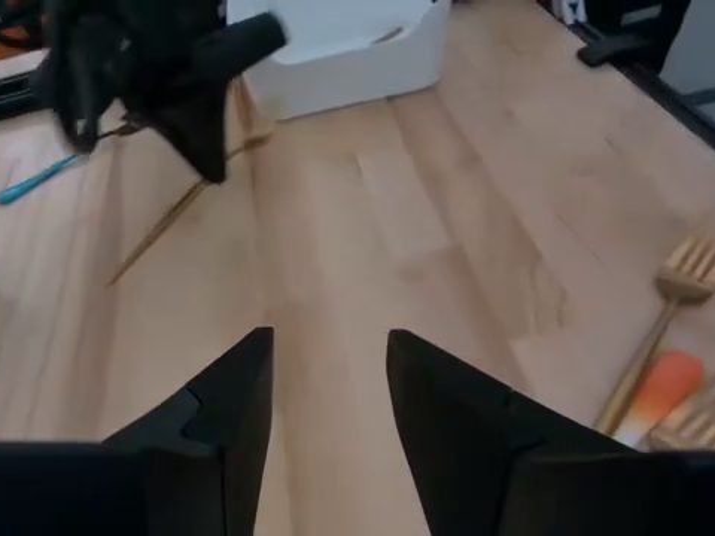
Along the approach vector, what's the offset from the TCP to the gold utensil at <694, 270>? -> around 0.17 m
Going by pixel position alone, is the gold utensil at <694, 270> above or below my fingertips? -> above
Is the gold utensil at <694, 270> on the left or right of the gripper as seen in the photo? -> right
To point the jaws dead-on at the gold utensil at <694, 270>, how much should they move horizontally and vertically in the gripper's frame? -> right: 0.23 m, then down: 0.04 m
